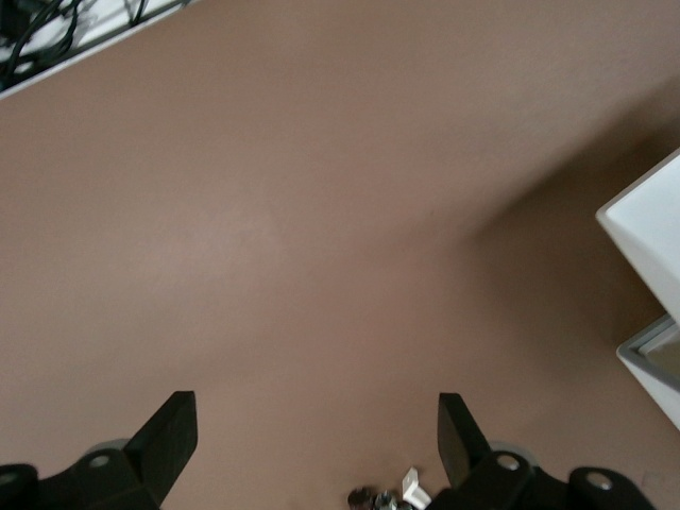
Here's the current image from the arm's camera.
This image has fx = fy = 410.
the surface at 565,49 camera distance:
41cm
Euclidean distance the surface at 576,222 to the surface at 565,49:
18cm
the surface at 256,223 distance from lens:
46cm
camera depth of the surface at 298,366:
48cm
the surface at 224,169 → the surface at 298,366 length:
24cm
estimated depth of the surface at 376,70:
42cm
